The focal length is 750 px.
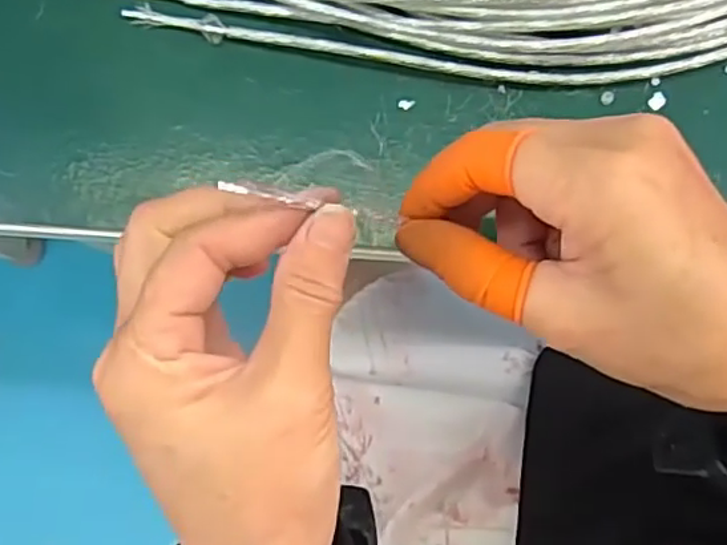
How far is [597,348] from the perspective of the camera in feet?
0.692

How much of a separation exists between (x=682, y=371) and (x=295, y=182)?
7.05 inches

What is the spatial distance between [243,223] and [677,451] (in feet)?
0.580

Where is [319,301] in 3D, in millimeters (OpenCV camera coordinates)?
(-12, 8, 217)

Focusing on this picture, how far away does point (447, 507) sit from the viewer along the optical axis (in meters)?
0.482

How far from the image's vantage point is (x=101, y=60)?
1.071ft

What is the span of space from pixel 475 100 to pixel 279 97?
0.086 meters

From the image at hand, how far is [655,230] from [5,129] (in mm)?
270

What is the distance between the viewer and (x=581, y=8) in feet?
1.029

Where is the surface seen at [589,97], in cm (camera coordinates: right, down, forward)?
(10.2, -7.9, 32.6)

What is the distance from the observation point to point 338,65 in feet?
1.073

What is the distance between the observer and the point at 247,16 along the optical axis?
324 millimetres

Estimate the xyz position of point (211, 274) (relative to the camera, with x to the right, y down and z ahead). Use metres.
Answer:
(-0.042, 0.000, 0.217)

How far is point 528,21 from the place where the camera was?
314 mm

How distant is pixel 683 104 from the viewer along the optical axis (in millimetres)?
327

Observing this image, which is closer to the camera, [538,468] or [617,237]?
[617,237]

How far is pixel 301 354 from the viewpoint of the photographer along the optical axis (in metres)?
0.210

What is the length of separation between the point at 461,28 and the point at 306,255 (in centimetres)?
15.2

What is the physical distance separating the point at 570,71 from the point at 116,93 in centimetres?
19.8
